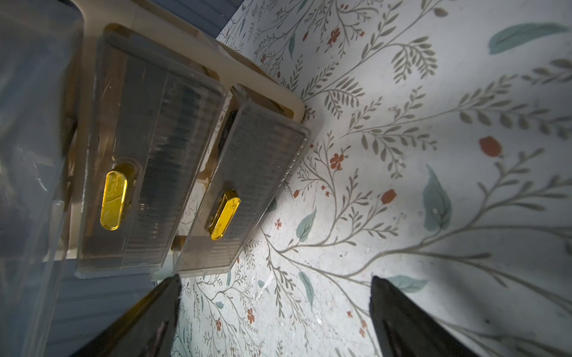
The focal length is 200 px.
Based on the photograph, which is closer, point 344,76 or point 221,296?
point 344,76

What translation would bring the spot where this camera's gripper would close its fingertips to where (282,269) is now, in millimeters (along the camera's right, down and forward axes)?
(4, 33, 95)

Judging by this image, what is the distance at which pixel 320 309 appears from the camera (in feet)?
0.49

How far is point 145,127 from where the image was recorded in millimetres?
125

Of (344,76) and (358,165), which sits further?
(344,76)

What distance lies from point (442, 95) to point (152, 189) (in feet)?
0.63

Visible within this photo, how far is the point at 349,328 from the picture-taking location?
0.13 m

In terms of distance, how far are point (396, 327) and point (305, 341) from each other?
0.325ft

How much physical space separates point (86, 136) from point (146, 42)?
0.214 feet

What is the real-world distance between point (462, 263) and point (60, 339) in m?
0.93

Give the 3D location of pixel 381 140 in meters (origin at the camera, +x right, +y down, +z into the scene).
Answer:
(0.070, -0.022, 0.134)

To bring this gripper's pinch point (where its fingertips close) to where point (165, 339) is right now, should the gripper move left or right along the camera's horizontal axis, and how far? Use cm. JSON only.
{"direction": "left", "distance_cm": 4.6}

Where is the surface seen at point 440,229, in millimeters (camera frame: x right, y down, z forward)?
(83, 26, 102)

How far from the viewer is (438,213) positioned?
10.4cm

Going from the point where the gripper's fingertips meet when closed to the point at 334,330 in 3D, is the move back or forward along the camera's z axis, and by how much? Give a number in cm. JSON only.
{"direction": "forward", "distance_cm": 4.3}

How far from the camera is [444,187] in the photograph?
104 millimetres

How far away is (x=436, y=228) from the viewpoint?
0.10 m

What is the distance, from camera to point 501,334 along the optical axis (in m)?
0.08

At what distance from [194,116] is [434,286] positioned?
0.16 meters

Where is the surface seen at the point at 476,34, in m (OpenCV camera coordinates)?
(0.103, -0.068, 0.103)

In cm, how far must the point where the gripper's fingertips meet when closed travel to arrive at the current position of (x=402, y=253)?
7.3

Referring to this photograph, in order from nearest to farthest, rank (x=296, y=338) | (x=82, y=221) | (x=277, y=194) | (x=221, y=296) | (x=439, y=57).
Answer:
(x=439, y=57) < (x=82, y=221) < (x=296, y=338) < (x=277, y=194) < (x=221, y=296)

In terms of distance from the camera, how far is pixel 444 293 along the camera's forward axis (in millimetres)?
97

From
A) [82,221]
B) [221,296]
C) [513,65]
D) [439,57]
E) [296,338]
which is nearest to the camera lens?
[513,65]

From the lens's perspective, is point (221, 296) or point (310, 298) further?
point (221, 296)

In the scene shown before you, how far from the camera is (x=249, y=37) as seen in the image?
356 mm

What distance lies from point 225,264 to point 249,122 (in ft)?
0.51
